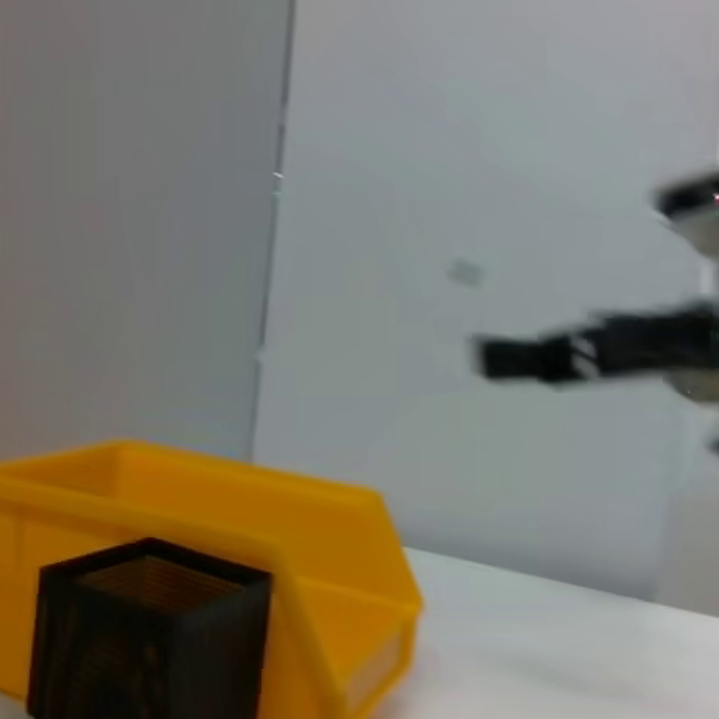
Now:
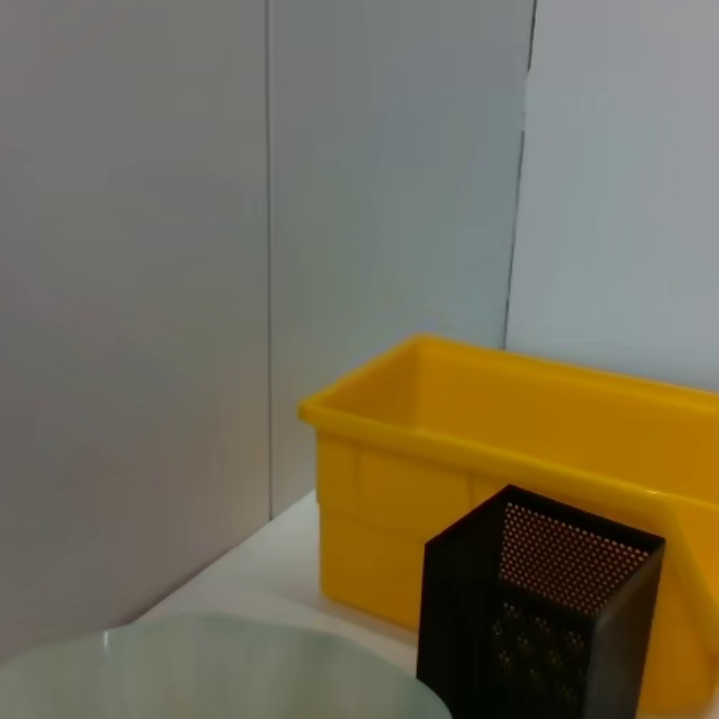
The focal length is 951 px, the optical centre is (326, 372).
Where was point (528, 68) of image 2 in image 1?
[271, 248]
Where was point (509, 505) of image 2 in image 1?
[150, 558]
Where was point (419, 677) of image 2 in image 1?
[27, 711]
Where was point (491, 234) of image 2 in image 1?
[230, 388]
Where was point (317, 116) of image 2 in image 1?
[37, 233]
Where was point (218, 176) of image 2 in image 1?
out of view
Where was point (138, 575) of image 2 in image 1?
out of view
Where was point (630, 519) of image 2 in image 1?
[249, 563]
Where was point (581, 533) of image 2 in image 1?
[206, 578]
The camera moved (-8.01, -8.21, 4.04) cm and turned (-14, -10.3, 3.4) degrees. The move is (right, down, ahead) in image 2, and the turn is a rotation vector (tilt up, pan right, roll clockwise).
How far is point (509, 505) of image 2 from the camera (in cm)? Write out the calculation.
Same point in image 1: (150, 558)
Lens distortion: small
Without the rotation = (150, 558) rotated by (14, 10.3, -3.4) degrees = (329, 326)
Disparity in x = 329 - 509 = -180 px
Pixels from centre = 329 - 326 = 3 px
Depth = (focal length * move right - pixels from centre * move ahead) / disparity = (951 * (-8.01) - 3 * 4.04) / (-180) = (-7617.51 - 12.12) / (-180) = -7629.63 / (-180) = 42.4 cm
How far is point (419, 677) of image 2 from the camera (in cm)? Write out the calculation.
Same point in image 1: (27, 711)
Lens distortion: small
Without the rotation = (27, 711) rotated by (14, 10.3, -3.4) degrees = (230, 468)
Disparity in y = 468 - 677 = -209 px
Pixels from centre = 468 - 372 = 96 px
Depth = (focal length * move down - pixels from centre * move ahead) / disparity = (951 * (-8.21) - 96 * 4.04) / (-209) = (-7807.71 - 387.84) / (-209) = -8195.55 / (-209) = 39.2 cm
